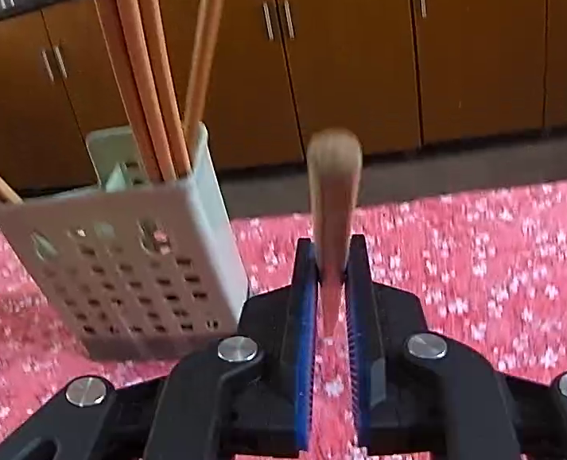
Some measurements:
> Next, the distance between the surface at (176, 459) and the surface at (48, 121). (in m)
1.78 m
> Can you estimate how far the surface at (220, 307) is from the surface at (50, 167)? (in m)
1.68 m
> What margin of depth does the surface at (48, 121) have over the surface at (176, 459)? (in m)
1.53 m
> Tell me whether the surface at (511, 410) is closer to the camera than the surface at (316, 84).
yep
